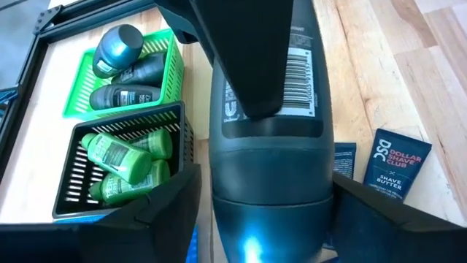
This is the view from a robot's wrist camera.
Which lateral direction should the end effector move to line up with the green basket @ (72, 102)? Left
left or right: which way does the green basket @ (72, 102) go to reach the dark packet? Right
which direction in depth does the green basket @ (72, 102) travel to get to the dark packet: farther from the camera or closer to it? Closer
